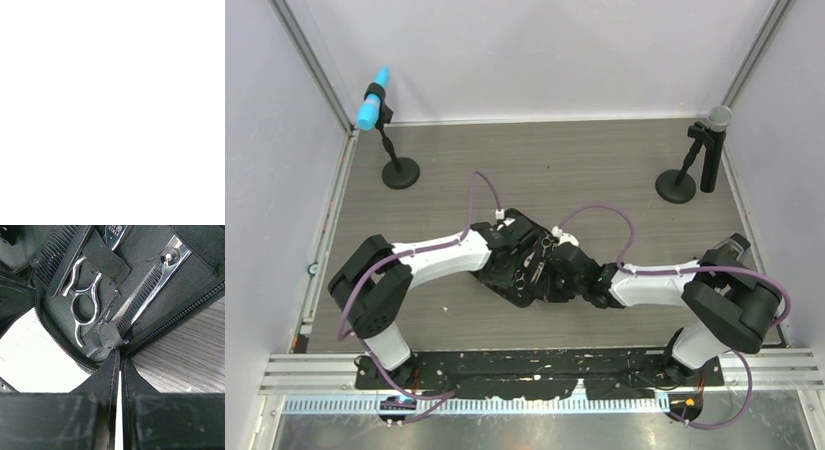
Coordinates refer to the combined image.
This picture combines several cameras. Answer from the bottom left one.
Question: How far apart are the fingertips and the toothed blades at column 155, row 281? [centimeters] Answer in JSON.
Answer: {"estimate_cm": 6}

